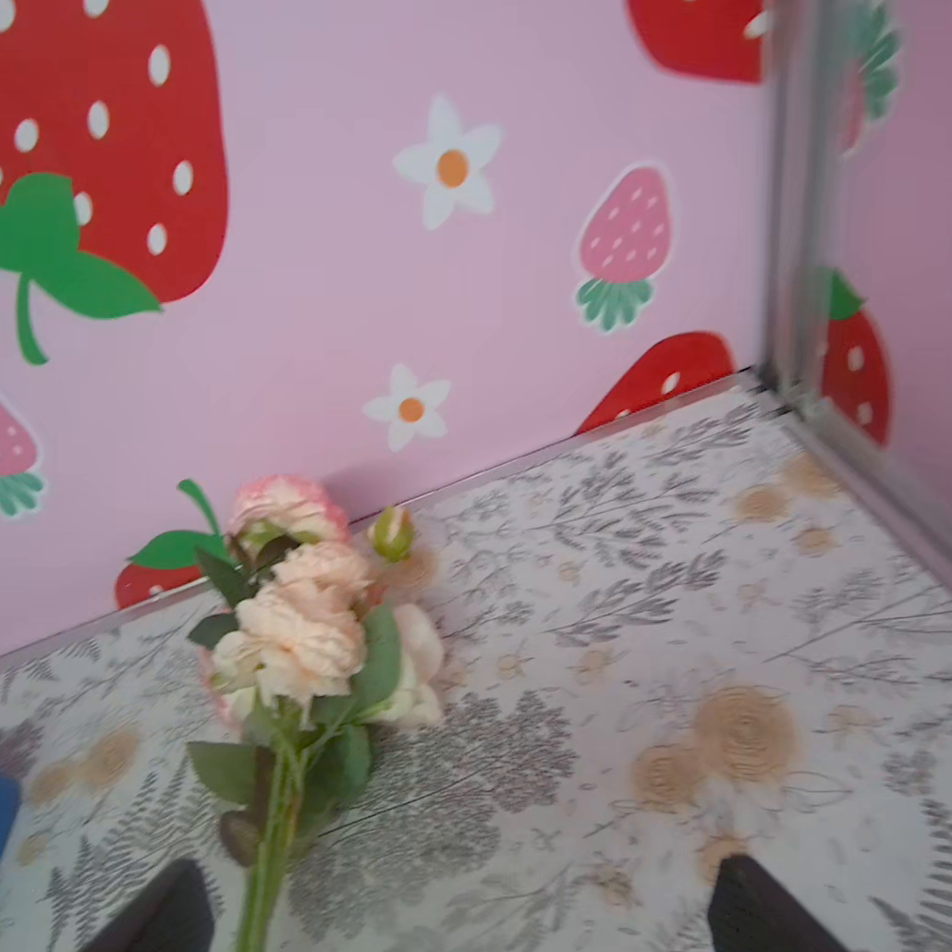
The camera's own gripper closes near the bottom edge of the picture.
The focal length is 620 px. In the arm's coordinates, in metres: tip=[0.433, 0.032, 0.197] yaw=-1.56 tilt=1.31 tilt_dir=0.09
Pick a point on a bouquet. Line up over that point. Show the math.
Bouquet: at (321, 664)
Going straight down, the gripper lands: below the image
Offset right in the image ≈ -0.111 m
Offset up in the image ≈ 0.154 m
Image right, in the arm's axes = (cos(yaw), sin(yaw)) = (cos(-1.56), sin(-1.56)) = (0.011, -1.000)
Image up, in the arm's axes = (-sin(yaw), cos(yaw)) = (1.000, 0.011)
Move = offset right × image right + offset up × image up = -0.111 × (0.011, -1.000) + 0.154 × (1.000, 0.011) = (0.153, 0.113) m
Target = tip + move = (0.433, 0.032) + (0.153, 0.113) = (0.586, 0.145) m
Length of the move = √(0.153² + 0.113²) = 0.190 m
Lined up before the move (within 0.02 m)? 0.190 ≥ 0.02, so no
